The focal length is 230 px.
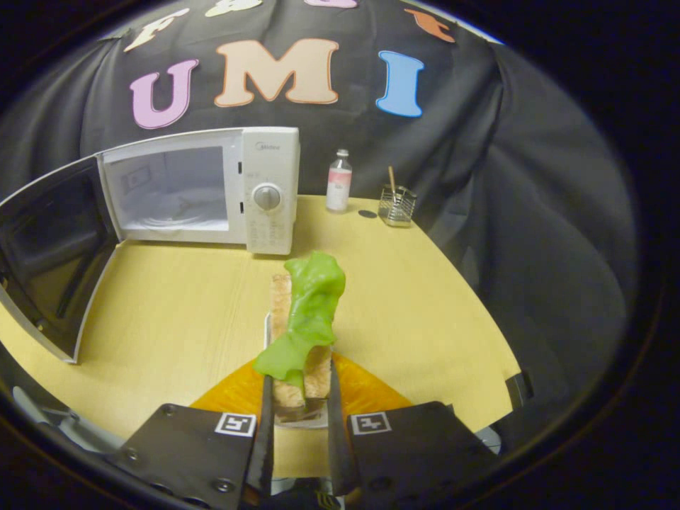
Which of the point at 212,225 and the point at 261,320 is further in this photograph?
the point at 212,225

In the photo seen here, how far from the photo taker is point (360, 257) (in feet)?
1.542

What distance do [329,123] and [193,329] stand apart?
2.230 feet

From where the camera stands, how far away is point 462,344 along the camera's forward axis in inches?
12.29

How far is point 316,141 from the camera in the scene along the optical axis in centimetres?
61.1

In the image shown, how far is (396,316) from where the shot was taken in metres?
0.346

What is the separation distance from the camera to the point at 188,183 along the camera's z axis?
37.5 cm

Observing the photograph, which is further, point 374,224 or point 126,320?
point 374,224

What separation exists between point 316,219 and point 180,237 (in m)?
0.334

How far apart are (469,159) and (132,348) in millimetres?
1079

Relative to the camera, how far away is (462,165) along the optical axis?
27.76 inches

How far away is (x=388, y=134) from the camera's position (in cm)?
62.5

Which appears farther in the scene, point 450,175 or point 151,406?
point 450,175

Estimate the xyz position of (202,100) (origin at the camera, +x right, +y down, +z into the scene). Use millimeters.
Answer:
(-385, -550, 439)

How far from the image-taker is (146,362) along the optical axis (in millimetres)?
179

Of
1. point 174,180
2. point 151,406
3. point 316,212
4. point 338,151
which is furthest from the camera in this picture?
point 316,212

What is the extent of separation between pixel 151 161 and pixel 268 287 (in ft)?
1.209

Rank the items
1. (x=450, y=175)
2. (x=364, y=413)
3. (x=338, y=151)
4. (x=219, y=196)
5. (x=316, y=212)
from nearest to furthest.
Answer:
(x=364, y=413) → (x=219, y=196) → (x=338, y=151) → (x=316, y=212) → (x=450, y=175)

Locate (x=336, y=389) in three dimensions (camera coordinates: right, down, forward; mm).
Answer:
(2, 76, 95)

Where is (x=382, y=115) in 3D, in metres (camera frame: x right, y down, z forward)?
(0.158, -0.490, 0.579)

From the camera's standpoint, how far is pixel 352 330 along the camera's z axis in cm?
31.1

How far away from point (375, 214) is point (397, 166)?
0.222 metres

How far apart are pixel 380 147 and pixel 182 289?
698 mm
